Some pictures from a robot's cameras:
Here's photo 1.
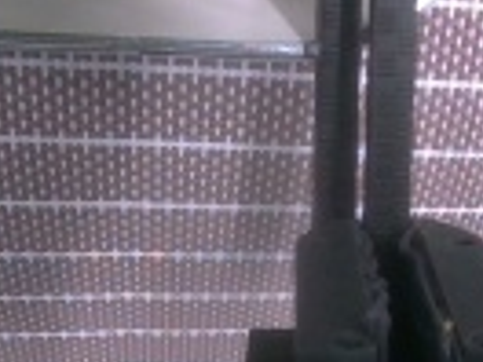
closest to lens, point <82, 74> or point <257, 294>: point <82, 74>
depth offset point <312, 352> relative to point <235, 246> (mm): -72
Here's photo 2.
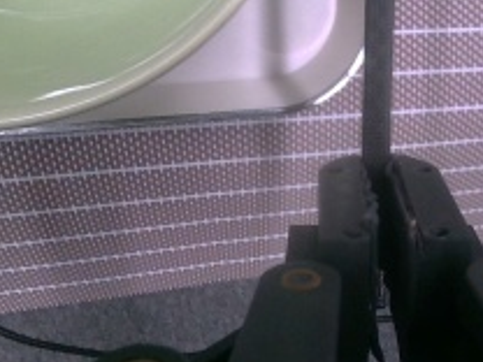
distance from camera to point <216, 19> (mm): 85
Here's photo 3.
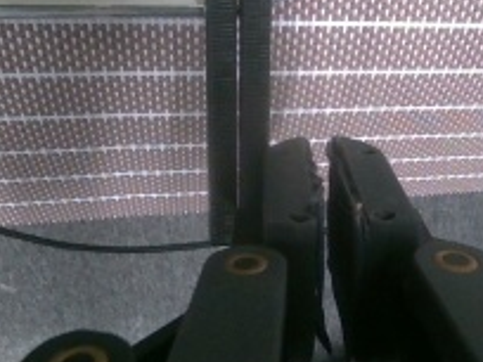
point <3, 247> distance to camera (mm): 876
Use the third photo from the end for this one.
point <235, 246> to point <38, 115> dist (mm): 43
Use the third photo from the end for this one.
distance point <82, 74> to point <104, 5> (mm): 17
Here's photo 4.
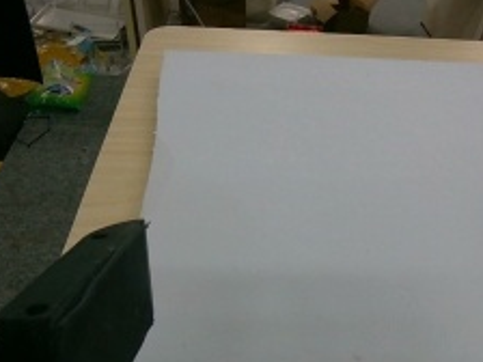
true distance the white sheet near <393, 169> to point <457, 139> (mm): 58
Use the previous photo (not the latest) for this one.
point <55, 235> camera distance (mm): 880
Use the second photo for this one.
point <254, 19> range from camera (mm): 147
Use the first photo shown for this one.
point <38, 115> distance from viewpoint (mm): 130
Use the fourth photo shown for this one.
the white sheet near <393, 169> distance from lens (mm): 265
